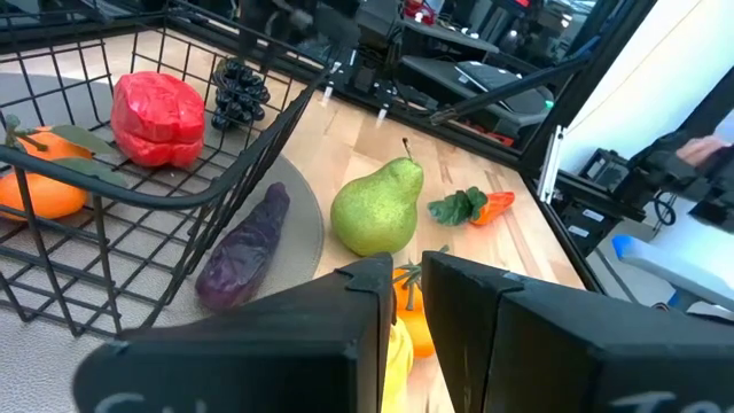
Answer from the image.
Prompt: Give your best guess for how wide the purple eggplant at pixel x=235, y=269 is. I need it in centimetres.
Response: It's about 3.3 cm across.

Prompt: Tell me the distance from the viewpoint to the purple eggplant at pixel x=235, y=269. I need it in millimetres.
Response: I'd say 232 mm.

